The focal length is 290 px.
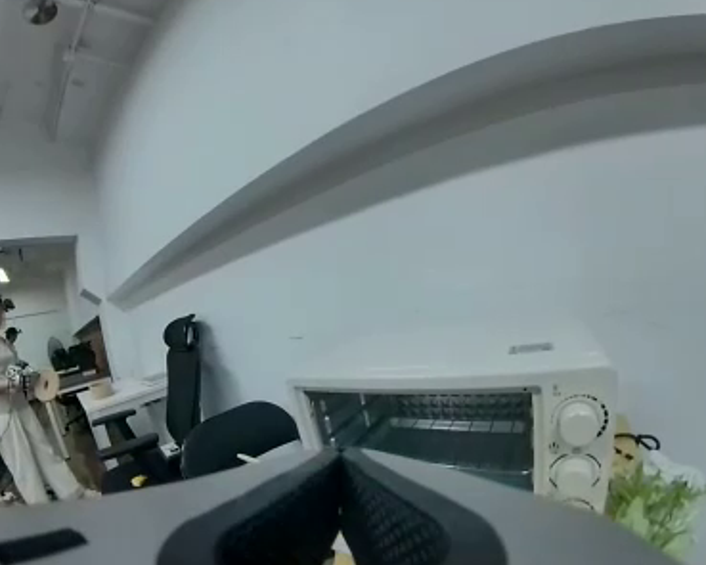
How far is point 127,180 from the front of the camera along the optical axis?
1573 mm

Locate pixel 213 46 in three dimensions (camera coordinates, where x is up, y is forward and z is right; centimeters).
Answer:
(97.5, 94.0, -55.5)

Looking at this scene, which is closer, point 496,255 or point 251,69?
point 496,255

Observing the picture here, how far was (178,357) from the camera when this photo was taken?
129.1 centimetres

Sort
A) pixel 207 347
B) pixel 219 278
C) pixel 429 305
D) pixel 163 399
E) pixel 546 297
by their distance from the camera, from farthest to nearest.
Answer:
1. pixel 163 399
2. pixel 207 347
3. pixel 219 278
4. pixel 429 305
5. pixel 546 297

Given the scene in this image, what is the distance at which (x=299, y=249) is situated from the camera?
928 mm

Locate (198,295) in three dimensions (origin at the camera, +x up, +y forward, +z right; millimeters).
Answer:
(-60, 1340, -778)

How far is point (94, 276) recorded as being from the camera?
7.159ft

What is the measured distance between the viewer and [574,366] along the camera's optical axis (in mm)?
227

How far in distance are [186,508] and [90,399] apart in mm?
2315

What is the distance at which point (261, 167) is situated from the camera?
783 mm

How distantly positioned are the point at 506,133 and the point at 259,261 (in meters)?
0.87

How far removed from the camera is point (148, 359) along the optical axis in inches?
76.21

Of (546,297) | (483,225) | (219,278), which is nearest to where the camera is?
(546,297)

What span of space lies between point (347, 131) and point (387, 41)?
225 millimetres

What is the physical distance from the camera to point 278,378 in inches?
41.58

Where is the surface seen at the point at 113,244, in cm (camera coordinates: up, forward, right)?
(32.9, 184.9, -184.9)

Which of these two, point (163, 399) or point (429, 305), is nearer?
point (429, 305)

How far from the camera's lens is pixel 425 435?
19.82 inches

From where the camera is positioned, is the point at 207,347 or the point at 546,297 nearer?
the point at 546,297

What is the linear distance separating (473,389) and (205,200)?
1041 mm

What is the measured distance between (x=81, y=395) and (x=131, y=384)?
46.7 centimetres

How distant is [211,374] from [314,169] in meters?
1.15
